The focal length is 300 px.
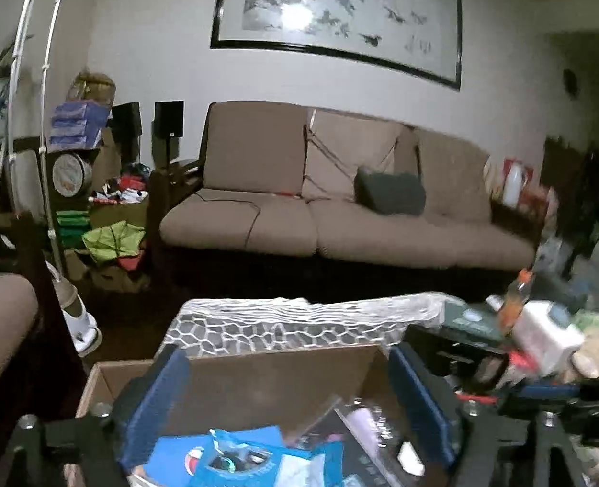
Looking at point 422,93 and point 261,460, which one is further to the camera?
point 422,93

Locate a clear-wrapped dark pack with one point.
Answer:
(366, 456)

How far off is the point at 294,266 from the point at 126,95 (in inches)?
60.39

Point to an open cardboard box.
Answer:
(241,370)

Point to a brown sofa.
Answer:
(337, 207)

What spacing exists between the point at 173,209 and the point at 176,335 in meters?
0.78

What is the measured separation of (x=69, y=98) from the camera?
122.0 cm

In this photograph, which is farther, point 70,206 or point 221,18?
point 221,18

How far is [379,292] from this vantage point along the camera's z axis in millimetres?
1217

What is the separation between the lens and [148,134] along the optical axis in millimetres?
1598

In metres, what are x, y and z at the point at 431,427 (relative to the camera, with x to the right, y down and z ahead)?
(0.040, 0.054, 0.069)

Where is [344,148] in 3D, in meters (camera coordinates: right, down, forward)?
(0.235, -0.497, 1.476)

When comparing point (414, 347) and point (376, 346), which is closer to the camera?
point (376, 346)

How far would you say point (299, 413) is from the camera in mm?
296

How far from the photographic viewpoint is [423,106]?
1715 millimetres

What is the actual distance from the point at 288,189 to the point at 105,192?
3.143ft

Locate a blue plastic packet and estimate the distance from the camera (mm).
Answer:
(270, 480), 214 mm

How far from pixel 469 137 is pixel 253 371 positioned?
2.21 m

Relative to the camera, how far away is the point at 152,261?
1.14 m

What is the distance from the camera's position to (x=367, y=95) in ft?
5.47

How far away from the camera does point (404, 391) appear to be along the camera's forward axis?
92mm
